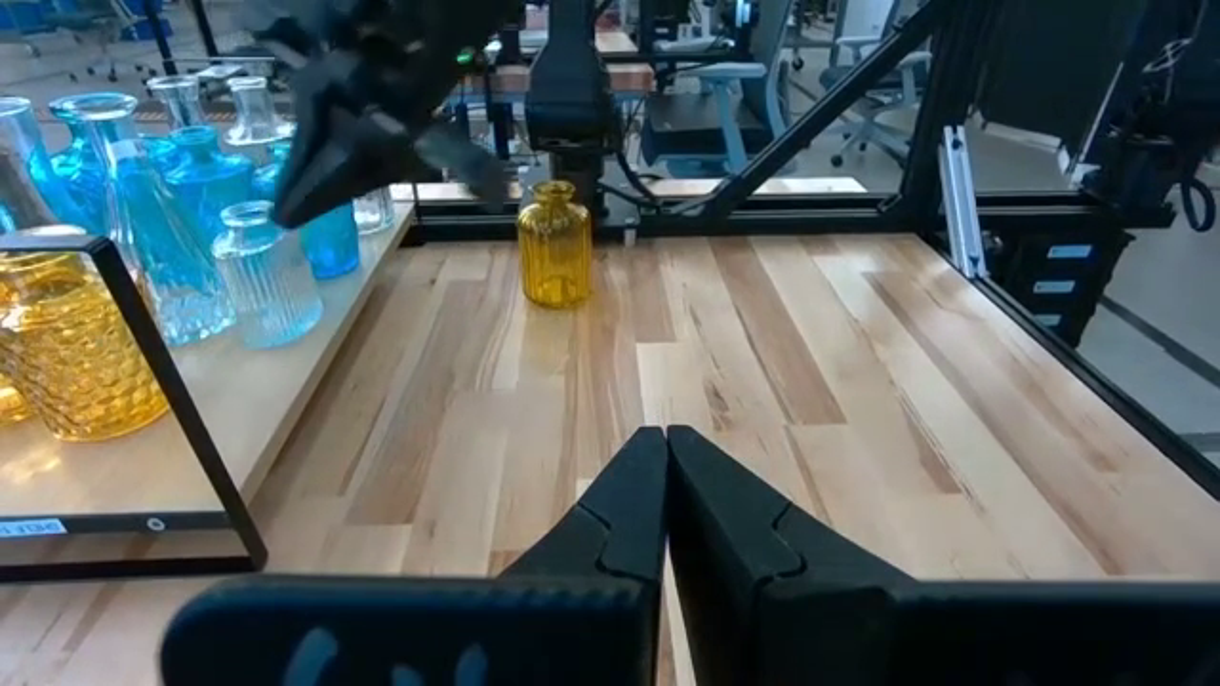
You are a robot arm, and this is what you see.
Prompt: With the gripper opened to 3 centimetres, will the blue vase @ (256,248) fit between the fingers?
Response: no

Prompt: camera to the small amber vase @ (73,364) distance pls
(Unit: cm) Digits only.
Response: 30.8

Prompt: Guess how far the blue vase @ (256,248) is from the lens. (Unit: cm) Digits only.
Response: 37.5

